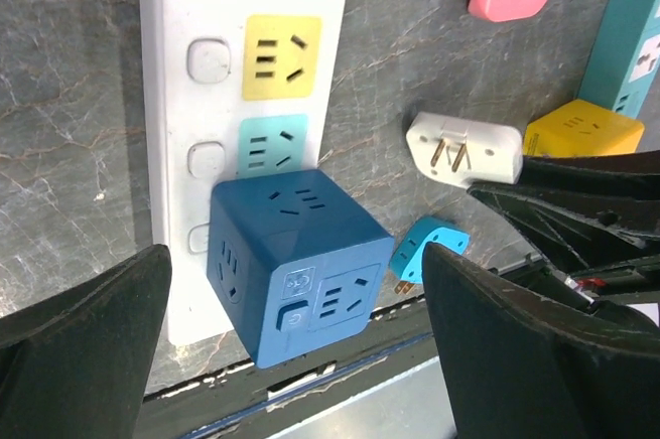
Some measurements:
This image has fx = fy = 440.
The yellow cube near (582, 131) - right of the hand or not?
Yes.
left or right of the jaws: the white plug near (467, 151)
Right.
How far is it from the fingertips to the blue cube near (300, 247) in centimetres?
1.5 cm.
How far in front of the end effector tip, along its axis, is the yellow cube near (582, 131) in centimetres?
16.9 cm.
How much does the wrist need to advance for the fingertips to be even with the white plug near (467, 151) in centimetres?
10.3 cm.
